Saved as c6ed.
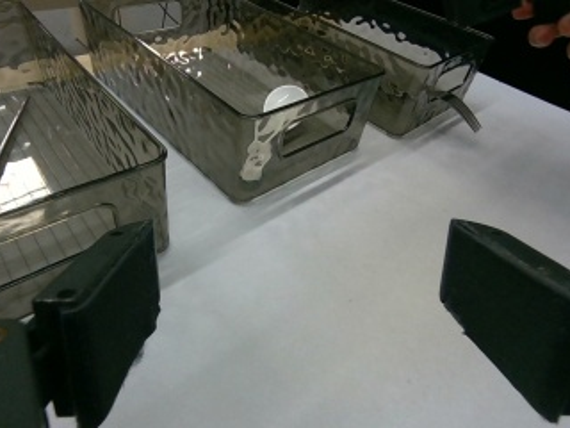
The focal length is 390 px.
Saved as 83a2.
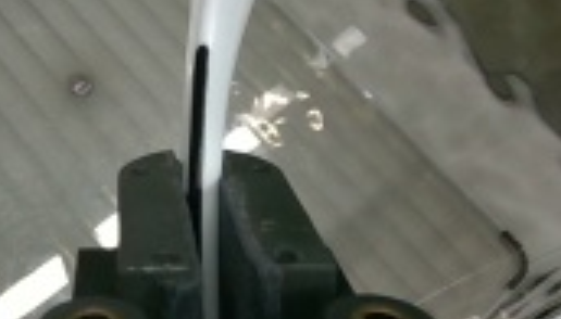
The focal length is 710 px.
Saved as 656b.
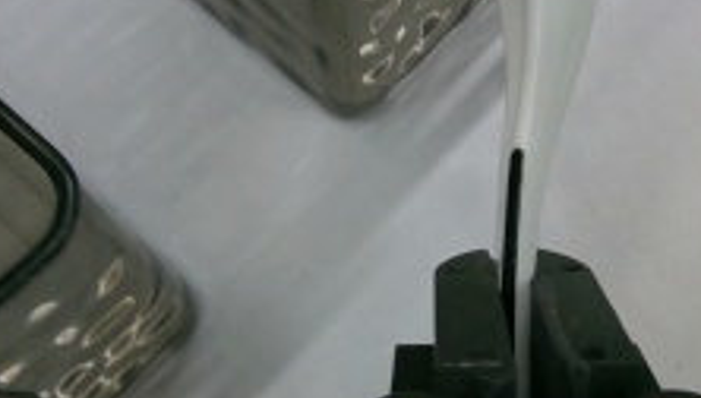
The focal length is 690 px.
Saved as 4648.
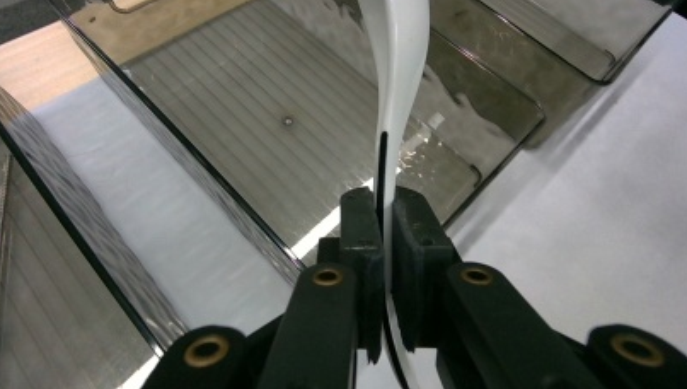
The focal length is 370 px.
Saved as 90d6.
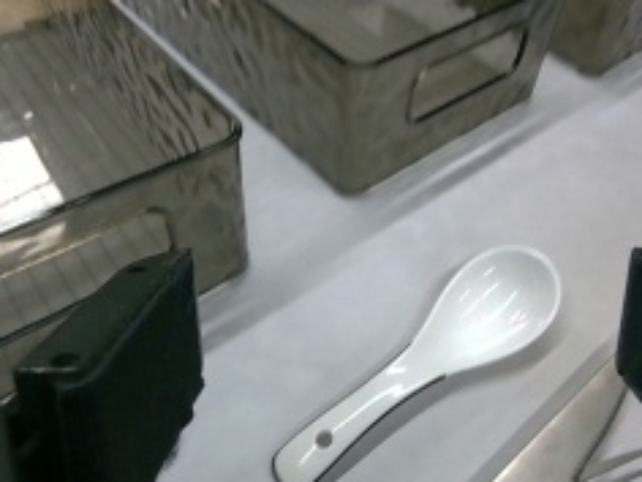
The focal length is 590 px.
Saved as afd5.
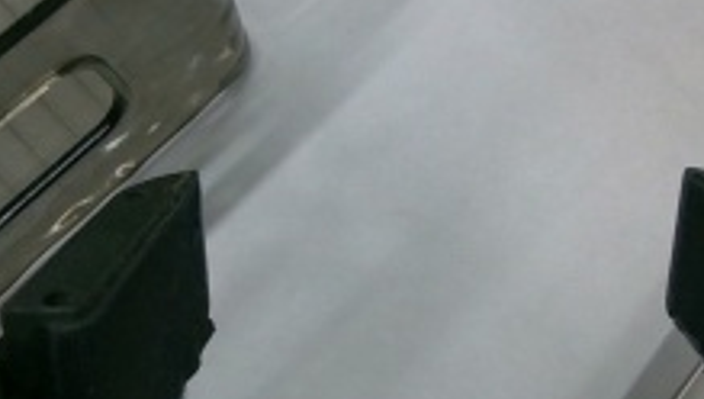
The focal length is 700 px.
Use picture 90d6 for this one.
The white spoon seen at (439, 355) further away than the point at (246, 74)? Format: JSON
{"value": false}
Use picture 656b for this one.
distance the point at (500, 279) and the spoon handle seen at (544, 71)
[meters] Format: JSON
{"value_m": 0.028}
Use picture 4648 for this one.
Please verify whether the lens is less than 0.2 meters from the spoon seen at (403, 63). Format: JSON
{"value": true}
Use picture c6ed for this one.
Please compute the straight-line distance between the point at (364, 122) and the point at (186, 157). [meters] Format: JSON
{"value_m": 0.160}
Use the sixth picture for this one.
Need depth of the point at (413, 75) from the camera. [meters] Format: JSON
{"value_m": 0.184}
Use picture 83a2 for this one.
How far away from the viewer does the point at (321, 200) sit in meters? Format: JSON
{"value_m": 0.218}
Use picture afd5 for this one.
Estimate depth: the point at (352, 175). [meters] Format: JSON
{"value_m": 0.179}
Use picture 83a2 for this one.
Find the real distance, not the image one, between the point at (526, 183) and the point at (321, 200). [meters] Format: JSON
{"value_m": 0.056}
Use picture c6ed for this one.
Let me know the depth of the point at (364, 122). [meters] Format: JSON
{"value_m": 0.348}
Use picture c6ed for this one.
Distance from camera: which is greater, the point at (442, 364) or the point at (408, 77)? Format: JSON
{"value": "point at (408, 77)"}
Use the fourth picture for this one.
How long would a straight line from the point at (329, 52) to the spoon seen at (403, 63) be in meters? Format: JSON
{"value_m": 0.227}
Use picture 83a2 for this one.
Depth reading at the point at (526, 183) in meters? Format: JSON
{"value_m": 0.214}
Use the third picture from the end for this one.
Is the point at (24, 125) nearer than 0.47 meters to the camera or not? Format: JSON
{"value": true}
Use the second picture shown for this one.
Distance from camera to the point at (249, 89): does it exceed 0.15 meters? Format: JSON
{"value": true}
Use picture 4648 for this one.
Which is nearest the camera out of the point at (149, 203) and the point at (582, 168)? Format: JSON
{"value": "point at (149, 203)"}
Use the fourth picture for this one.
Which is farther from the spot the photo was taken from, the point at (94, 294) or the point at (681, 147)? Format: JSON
{"value": "point at (681, 147)"}
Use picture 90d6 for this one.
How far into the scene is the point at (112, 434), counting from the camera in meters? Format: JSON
{"value_m": 0.066}
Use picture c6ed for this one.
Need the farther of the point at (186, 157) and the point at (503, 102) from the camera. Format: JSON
{"value": "point at (503, 102)"}
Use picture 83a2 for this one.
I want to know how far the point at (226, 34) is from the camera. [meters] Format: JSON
{"value_m": 0.095}
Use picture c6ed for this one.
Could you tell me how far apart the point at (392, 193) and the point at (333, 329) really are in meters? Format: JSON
{"value_m": 0.148}
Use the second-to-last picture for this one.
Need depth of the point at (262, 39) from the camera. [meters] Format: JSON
{"value_m": 0.283}
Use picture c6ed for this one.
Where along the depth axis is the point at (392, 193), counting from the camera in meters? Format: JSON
{"value_m": 0.333}
